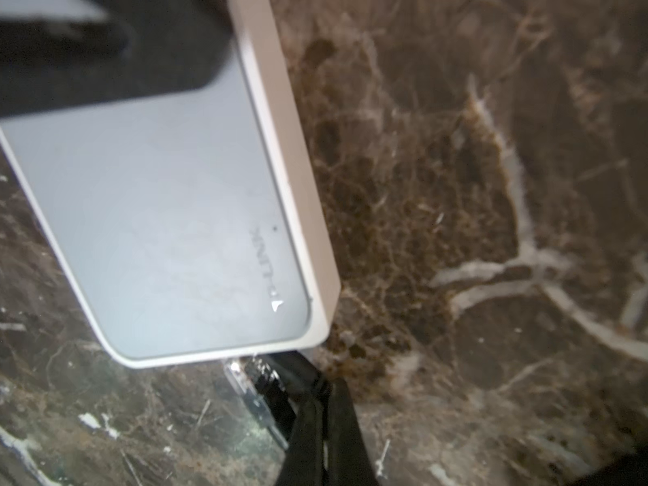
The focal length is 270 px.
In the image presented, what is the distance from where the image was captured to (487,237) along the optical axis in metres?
0.073

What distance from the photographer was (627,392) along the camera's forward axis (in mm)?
78

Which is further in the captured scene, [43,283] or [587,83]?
[43,283]

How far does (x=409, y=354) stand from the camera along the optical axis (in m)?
0.088

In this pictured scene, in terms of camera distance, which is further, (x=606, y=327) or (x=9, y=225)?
(x=9, y=225)

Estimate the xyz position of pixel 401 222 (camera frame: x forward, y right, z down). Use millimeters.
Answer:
(76, 22, -5)

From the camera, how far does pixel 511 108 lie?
0.210 ft

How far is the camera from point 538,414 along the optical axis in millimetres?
85

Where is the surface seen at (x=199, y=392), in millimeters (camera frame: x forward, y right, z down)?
(110, -50, 56)

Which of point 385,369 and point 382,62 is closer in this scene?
point 382,62

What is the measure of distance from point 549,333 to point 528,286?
0.051ft

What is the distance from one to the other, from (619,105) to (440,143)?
0.125 feet

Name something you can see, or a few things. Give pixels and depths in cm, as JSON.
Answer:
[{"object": "plug", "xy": [250, 381], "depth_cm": 9.4}, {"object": "white switch", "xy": [156, 219], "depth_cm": 6.7}]

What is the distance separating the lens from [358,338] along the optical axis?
3.51 inches

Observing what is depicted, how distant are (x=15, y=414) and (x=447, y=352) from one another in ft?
0.686

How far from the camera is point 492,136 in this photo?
0.217 ft

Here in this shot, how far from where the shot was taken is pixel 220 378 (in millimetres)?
106

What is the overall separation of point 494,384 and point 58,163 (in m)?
0.135
